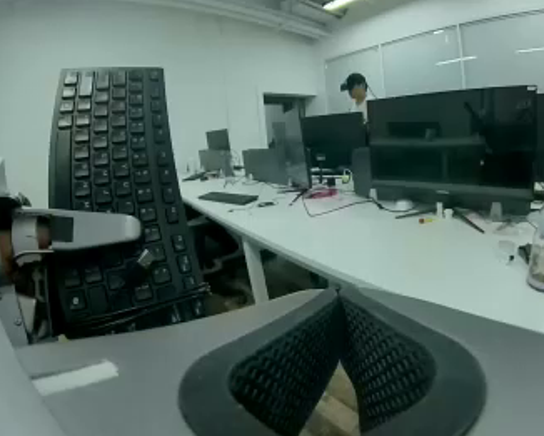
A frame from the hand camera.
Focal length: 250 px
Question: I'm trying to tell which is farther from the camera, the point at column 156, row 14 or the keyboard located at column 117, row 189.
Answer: point at column 156, row 14

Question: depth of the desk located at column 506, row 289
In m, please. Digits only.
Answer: 0.406

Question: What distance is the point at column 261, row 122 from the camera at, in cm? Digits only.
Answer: 384.8

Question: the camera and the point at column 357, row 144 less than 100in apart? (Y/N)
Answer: Y

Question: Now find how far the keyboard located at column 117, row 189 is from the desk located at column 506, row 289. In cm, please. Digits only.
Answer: 69.5

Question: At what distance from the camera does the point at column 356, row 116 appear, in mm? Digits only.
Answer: 1540

